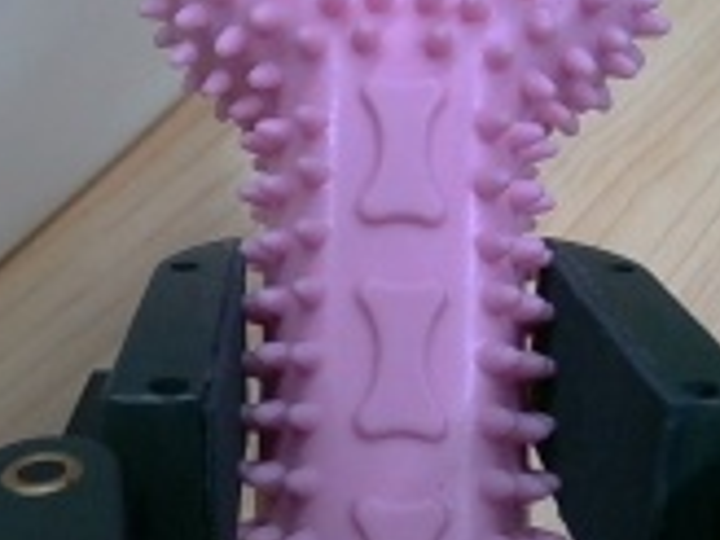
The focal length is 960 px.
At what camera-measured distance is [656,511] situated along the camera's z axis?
2.90 inches

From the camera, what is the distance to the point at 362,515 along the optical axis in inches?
2.94

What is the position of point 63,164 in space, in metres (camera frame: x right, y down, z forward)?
(-0.063, -0.022, 0.198)

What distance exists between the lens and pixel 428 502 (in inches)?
2.96

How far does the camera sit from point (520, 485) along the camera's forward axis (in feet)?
0.255

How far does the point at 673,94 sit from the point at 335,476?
204mm

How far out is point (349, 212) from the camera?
81 mm

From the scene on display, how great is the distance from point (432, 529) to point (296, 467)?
0.012m

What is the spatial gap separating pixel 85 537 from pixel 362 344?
28mm

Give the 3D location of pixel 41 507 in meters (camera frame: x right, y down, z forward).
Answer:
(-0.021, 0.016, 0.061)

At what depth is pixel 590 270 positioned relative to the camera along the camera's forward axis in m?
0.091

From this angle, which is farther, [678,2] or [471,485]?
[678,2]

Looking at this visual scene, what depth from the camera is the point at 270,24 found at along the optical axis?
0.082m

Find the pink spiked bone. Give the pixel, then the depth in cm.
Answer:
(397, 331), 7.8 cm

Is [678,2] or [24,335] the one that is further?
[678,2]

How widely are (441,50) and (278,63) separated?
0.56 inches

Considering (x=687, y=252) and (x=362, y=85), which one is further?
(x=687, y=252)

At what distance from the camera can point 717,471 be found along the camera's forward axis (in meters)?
0.073
